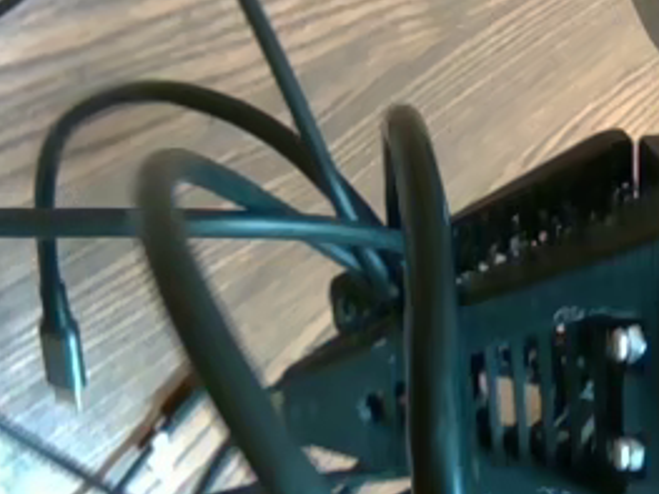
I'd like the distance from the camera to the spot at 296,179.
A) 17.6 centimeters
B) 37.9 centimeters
B
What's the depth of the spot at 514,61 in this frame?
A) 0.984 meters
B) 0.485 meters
B
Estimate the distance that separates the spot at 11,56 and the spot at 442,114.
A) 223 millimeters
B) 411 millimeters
A
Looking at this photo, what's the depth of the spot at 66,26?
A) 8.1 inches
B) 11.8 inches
B
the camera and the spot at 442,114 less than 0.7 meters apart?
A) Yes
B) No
A
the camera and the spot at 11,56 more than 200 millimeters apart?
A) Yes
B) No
A
